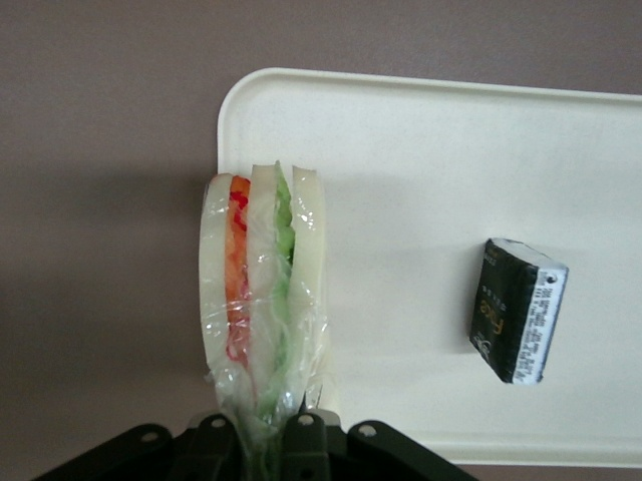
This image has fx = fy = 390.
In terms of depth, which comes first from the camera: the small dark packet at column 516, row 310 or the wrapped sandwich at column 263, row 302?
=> wrapped sandwich
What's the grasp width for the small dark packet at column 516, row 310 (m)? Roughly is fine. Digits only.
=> 0.05
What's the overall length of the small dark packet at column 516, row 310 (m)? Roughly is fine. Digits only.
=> 0.08
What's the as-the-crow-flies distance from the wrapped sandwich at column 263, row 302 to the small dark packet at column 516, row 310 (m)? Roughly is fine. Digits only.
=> 0.16
